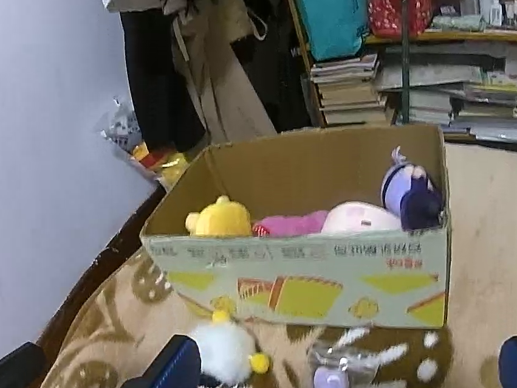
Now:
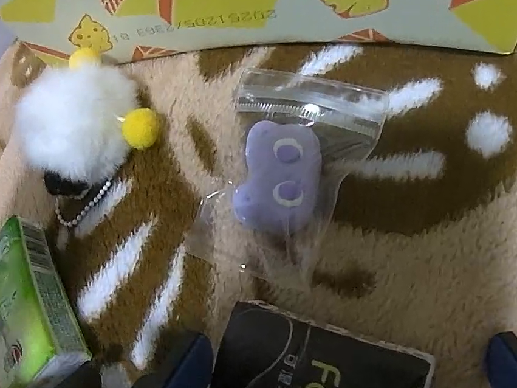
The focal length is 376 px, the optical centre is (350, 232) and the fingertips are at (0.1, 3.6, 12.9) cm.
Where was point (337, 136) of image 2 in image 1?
[356, 374]
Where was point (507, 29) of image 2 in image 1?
[436, 318]
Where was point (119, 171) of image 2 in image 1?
[245, 381]
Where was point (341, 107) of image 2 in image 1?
[358, 361]
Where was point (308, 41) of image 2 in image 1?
[342, 326]
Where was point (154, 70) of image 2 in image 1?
[259, 329]
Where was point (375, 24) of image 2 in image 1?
[373, 320]
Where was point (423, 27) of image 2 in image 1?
[396, 320]
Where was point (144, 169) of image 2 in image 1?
[259, 382]
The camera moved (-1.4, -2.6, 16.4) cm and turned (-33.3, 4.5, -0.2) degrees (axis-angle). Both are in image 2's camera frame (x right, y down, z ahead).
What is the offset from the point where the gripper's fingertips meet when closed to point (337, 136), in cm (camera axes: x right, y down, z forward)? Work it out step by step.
Same point in image 1: (356, 374)
Lens distortion: too large to triangulate
Depth ≈ 13.1 cm
Right of the camera = (x - centre x) · depth / focal length = (337 - 350) · 13.1 / 376 = -0.5 cm
Down from the camera = (y - centre y) · depth / focal length = (136 - 232) · 13.1 / 376 = -3.3 cm
From the fingertips = (right, down, depth) - fingertips = (-0.5, -3.3, 13.1) - (0.1, 3.6, 12.9) = (-0.6, -6.9, 0.2) cm
Between the fingers? no
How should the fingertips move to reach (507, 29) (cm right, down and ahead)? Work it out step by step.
Same point in image 1: (436, 318)
Lens distortion: too large to triangulate
Depth ≈ 11.7 cm
Right of the camera ≈ 5.9 cm
Down from the camera ≈ -7.6 cm
From the fingertips = (right, down, depth) - fingertips = (5.9, -7.6, 11.7) - (0.1, 3.6, 12.9) = (5.8, -11.2, -1.2) cm
Between the fingers? no
